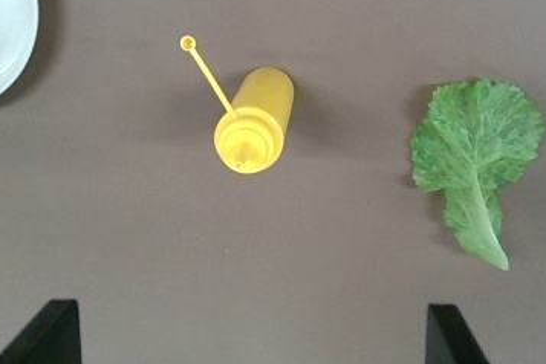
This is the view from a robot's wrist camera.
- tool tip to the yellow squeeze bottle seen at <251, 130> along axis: 9.2 inches
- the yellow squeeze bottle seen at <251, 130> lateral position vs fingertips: left: 0.7 inches
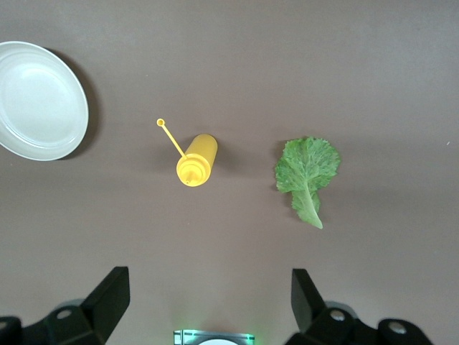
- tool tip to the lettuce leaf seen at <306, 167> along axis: 13.5 inches
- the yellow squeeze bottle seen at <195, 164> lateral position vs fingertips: left: 1.4 inches
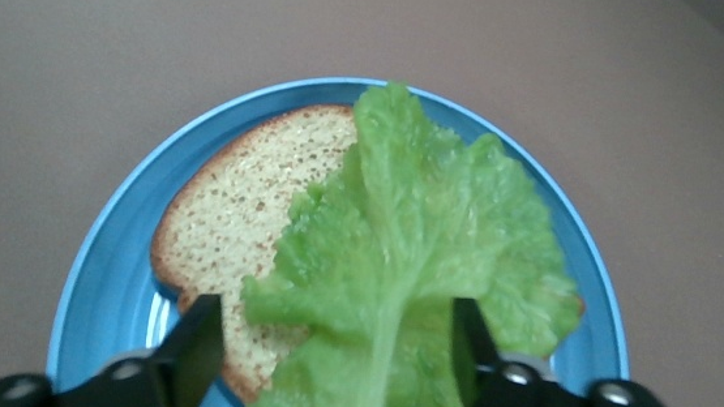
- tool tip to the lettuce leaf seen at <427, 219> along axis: 0.6 inches
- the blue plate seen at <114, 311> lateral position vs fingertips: left: 3.1 inches
